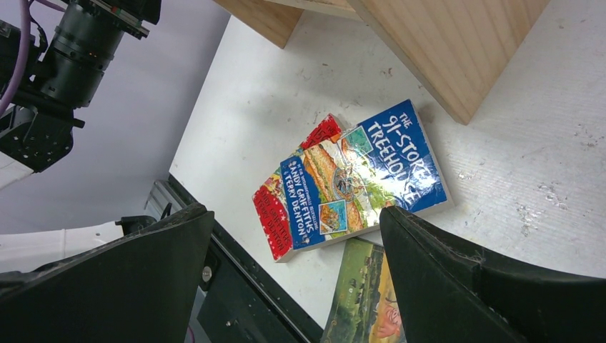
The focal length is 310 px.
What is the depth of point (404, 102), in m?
0.363
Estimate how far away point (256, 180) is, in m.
0.570
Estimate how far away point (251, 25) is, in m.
0.545
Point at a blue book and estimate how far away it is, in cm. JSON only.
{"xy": [360, 174], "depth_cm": 37.3}
